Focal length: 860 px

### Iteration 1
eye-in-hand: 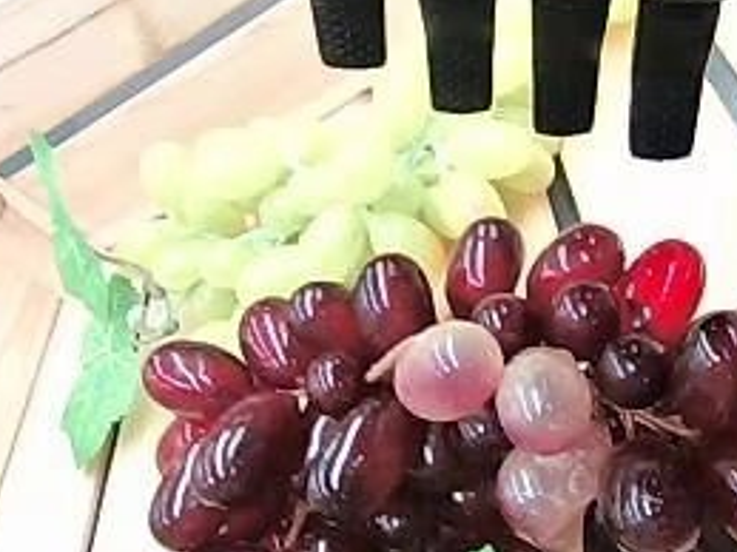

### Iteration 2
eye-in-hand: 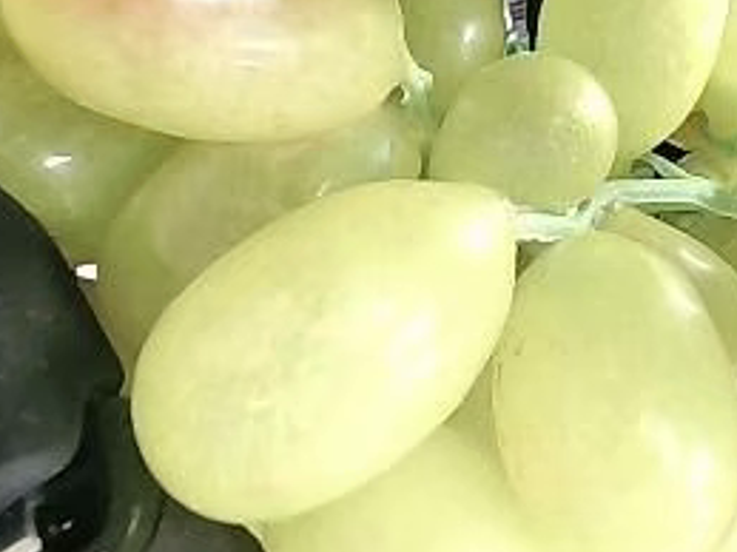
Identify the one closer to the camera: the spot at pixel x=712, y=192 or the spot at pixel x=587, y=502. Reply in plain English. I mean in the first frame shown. Going with the spot at pixel x=587, y=502.
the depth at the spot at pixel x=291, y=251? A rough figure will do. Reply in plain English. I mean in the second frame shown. Depth: 7 centimetres.
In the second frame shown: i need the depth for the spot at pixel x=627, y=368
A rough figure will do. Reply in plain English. It's about 7 centimetres away.
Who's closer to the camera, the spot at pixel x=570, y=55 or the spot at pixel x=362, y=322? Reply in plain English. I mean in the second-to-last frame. The spot at pixel x=570, y=55, I think.
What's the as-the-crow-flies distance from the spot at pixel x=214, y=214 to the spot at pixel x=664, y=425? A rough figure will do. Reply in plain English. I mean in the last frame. Approximately 4 centimetres.
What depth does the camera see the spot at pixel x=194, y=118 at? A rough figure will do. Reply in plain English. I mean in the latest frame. Around 7 centimetres.
